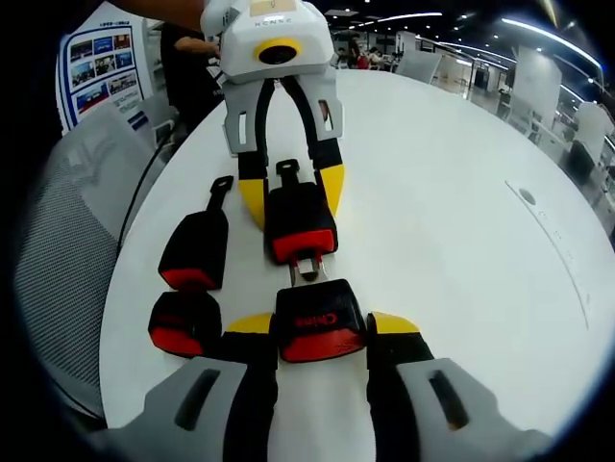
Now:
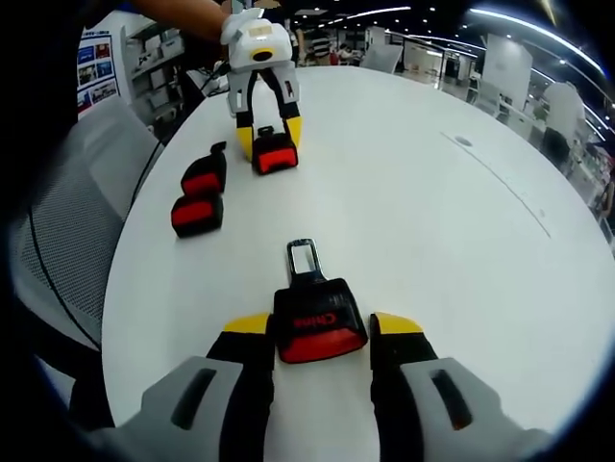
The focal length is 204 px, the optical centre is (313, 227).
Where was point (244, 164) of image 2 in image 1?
[254, 225]
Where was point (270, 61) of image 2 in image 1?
[293, 64]
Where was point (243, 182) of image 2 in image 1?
[250, 267]
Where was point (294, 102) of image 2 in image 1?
[334, 139]
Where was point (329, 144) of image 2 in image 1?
[378, 200]
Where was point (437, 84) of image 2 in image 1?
[466, 94]
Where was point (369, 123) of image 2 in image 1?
[424, 159]
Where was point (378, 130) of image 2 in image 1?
[437, 173]
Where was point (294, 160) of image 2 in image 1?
[331, 244]
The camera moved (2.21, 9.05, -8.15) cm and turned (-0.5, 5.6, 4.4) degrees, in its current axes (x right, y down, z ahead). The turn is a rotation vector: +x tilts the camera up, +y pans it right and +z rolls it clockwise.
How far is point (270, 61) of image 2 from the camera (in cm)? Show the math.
In image 1: (293, 64)
Lens distortion: too large to triangulate
Depth ≈ 18.5 cm
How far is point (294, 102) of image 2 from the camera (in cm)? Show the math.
In image 1: (334, 139)
Lens distortion: too large to triangulate
Depth ≈ 23.8 cm
